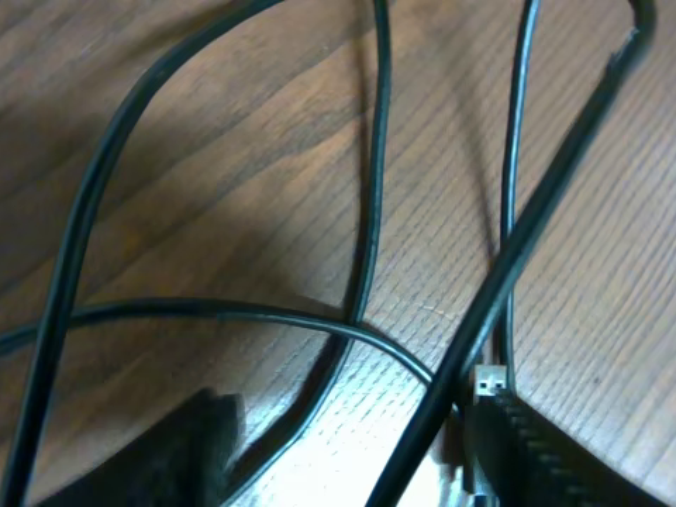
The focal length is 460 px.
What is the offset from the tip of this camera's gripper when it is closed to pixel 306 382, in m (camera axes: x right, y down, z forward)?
(-0.012, 0.005, 0.044)

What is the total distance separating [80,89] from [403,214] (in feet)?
0.329

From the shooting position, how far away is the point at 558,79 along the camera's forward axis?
0.172 meters

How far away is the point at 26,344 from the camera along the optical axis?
0.120 metres

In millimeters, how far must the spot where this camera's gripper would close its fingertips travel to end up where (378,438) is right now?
57

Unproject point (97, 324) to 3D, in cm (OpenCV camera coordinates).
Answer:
(-6.4, 1.9, 12.5)

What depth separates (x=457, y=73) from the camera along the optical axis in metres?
0.159

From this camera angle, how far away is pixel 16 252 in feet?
0.395

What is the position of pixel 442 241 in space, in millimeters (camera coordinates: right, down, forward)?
(36, -4, 155)

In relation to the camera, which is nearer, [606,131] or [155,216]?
[155,216]

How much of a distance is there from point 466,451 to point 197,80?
0.142m

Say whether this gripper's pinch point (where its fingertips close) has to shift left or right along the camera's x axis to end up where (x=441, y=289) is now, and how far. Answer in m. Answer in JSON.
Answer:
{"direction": "right", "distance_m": 0.032}

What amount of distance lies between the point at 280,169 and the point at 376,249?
3.9cm

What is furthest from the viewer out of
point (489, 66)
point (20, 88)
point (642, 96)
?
point (642, 96)

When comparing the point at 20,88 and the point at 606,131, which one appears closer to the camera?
the point at 20,88

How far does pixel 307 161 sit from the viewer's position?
0.143 meters

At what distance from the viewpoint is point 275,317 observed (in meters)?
0.136

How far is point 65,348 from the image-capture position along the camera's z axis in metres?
0.122

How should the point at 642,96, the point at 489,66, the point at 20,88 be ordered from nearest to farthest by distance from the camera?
the point at 20,88, the point at 489,66, the point at 642,96

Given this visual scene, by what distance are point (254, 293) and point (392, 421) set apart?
2.39 inches

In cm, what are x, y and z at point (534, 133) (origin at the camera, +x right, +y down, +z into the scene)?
(7.3, -4.5, 16.7)

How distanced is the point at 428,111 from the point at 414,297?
0.064 m

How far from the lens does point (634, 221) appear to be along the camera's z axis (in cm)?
17.9

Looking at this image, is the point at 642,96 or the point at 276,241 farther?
the point at 642,96

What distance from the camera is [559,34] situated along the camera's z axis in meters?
0.173

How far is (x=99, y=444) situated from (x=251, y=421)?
4.0cm

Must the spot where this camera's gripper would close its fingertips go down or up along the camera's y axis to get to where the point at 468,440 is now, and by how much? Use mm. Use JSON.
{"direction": "down", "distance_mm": 26}
